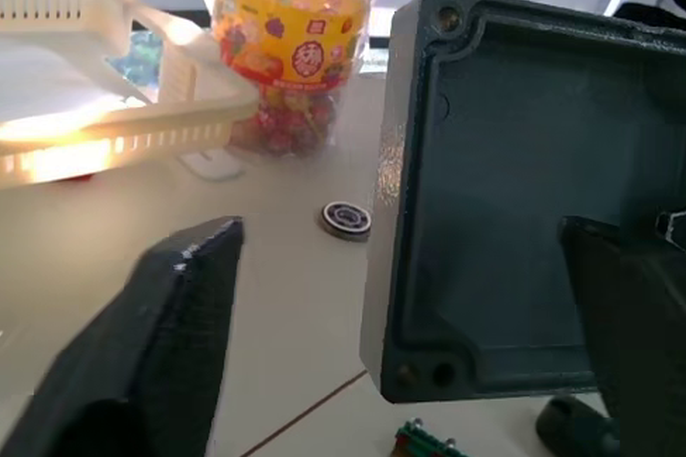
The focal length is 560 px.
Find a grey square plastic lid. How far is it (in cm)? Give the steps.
Position in the image: (533, 114)
Edge pixels: (520, 394), (585, 15)
Apparent span = sqrt((585 - 520)**2 + (394 - 15)**2) = 385 px
Physical span ~ 7.5 cm
Depth = focal length * physical span / apparent span = 560 * 7.5 / 385 = 10.9 cm
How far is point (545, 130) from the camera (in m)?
0.113
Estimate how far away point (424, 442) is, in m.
0.311
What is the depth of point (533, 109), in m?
0.111
